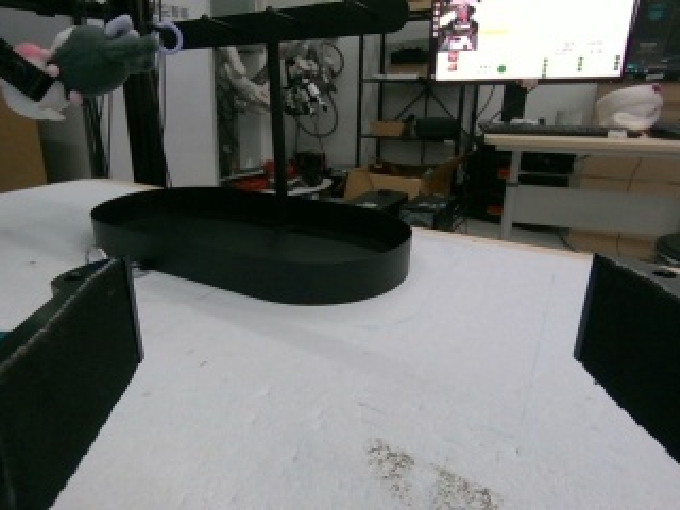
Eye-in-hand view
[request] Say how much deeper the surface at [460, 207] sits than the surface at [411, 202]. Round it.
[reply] approximately 3 feet
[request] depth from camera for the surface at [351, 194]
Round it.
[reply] approximately 9 feet
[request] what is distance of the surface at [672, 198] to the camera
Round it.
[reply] approximately 5 feet
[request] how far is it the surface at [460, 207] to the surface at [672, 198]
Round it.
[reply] approximately 4 feet
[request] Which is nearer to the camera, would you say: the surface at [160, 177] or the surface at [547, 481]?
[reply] the surface at [547, 481]
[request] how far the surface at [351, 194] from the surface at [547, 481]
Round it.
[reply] approximately 9 feet
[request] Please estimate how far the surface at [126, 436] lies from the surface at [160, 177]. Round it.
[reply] approximately 5 feet
